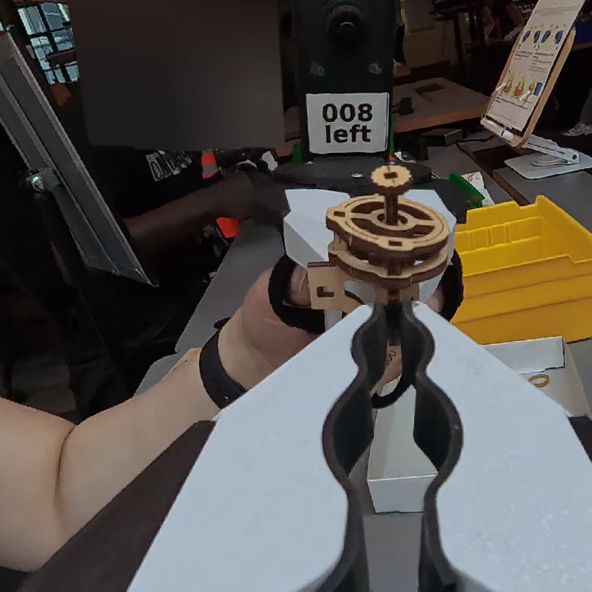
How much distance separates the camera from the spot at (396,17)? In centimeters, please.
26.5
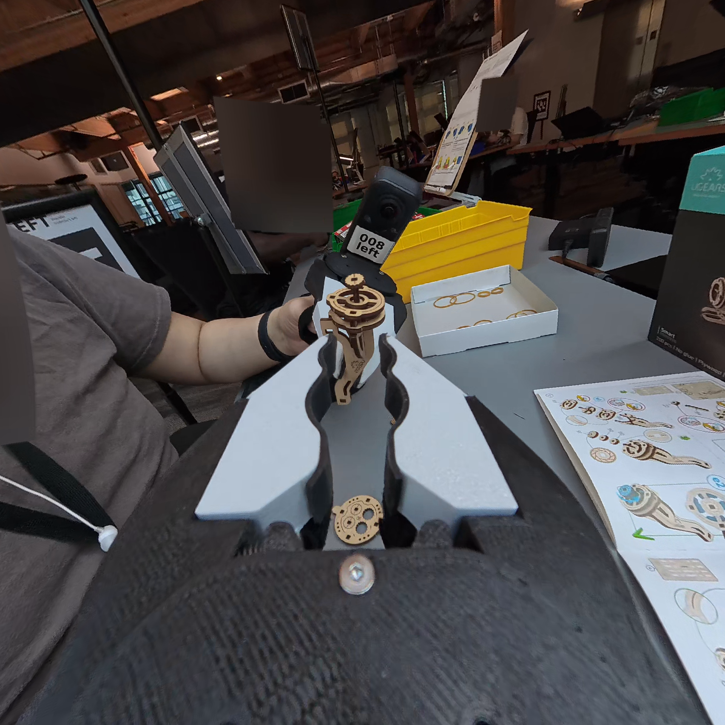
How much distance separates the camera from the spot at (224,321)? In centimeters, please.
44.9
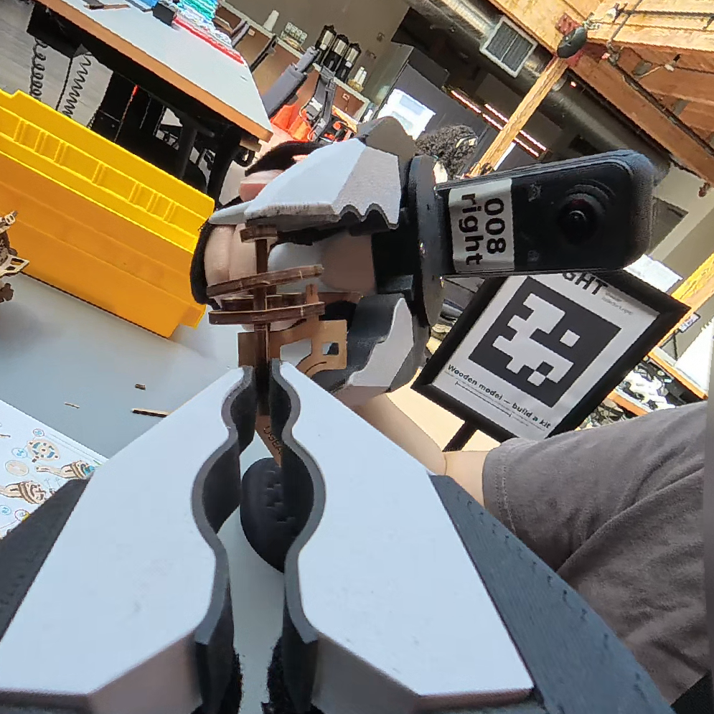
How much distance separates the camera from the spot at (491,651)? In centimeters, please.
6.8
